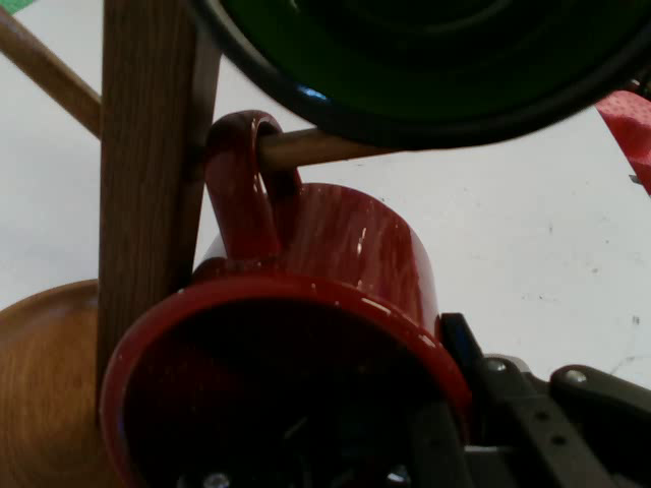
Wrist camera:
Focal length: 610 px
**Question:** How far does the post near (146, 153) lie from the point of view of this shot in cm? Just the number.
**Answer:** 15.0

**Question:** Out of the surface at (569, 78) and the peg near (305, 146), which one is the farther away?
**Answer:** peg near (305, 146)

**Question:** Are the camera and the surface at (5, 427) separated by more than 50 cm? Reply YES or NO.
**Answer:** NO

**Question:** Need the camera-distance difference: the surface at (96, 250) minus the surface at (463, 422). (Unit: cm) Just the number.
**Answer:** 20.8

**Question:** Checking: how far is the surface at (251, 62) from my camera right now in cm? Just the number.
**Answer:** 11.3

